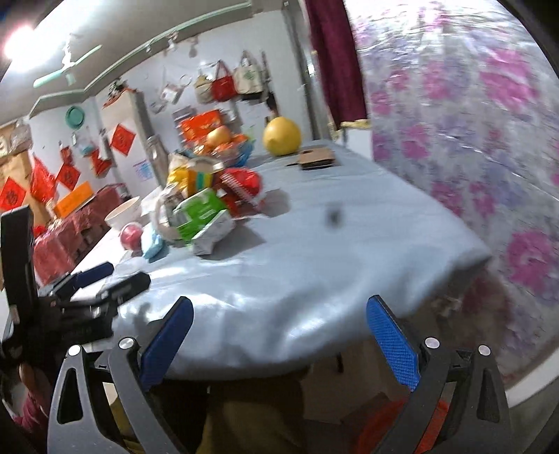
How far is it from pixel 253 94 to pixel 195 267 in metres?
2.458

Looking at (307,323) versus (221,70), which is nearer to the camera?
(307,323)

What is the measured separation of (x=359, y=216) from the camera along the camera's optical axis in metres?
0.270

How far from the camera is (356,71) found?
559 millimetres

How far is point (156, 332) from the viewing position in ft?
0.237

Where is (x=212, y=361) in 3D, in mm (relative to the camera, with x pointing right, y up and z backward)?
(-65, -117, -170)

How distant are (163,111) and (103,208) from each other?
1.479 m

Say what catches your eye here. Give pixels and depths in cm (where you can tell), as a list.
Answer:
- red wrapper (245,183): 33.3 cm
- crumpled white-and-green packet (213,234): 26.8 cm
- flowered curtain (472,140)
- large yellow fruit (281,136): 62.5 cm
- green carton (201,210): 29.6 cm
- white bowl (122,211): 42.2 cm

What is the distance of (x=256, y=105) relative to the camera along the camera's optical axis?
2166 mm

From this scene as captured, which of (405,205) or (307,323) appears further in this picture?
(405,205)

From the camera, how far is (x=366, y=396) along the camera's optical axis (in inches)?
22.35

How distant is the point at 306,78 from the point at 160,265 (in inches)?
93.34

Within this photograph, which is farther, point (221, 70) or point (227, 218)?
point (221, 70)

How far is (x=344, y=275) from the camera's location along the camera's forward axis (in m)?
0.194

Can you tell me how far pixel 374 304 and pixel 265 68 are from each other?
264.4cm

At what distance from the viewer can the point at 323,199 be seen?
0.333 metres

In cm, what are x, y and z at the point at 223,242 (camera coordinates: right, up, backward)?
(-8.2, -0.8, -29.8)

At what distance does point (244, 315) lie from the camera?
18.8 cm
